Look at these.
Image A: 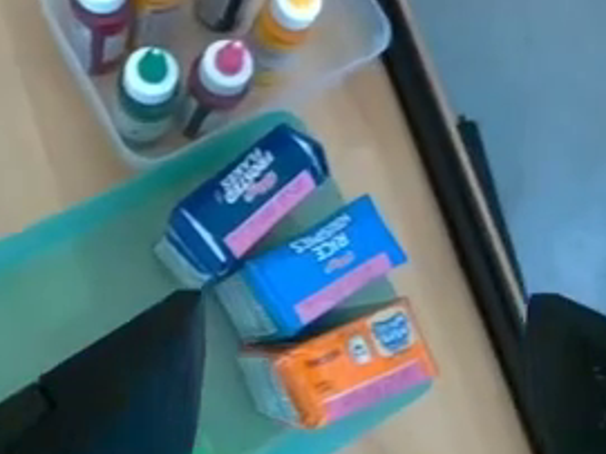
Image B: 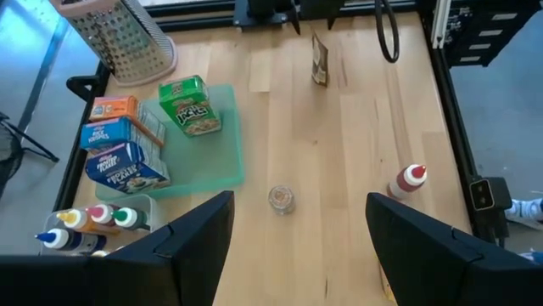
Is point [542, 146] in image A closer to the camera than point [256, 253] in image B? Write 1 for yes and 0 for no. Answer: 0
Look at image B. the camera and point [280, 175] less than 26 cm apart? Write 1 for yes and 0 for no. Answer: 0
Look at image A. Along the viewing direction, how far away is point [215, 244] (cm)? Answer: about 33.7 cm
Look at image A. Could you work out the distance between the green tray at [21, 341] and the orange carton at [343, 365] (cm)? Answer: about 20.0 cm
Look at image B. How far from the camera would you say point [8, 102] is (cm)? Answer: about 175.7 cm
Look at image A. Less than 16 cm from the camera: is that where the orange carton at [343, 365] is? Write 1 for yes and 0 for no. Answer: 0
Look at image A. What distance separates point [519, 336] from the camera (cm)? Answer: about 49.6 cm
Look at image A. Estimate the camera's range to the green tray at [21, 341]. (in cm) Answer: about 42.5 cm
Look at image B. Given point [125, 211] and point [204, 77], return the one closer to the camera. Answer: point [125, 211]
